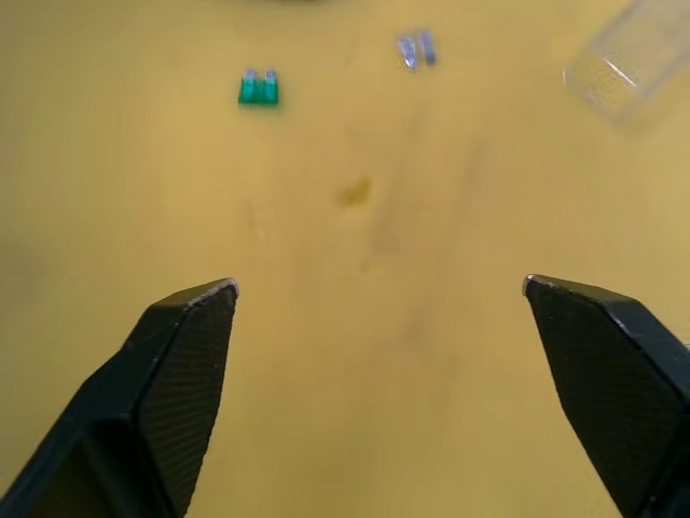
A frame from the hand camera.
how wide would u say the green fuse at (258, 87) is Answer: 1.8 centimeters.
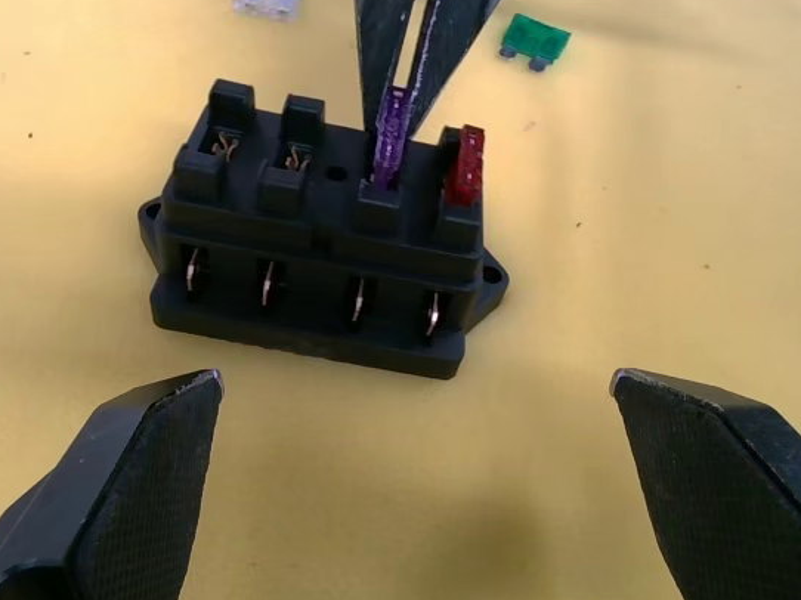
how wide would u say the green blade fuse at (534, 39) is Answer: 1.2 centimeters.
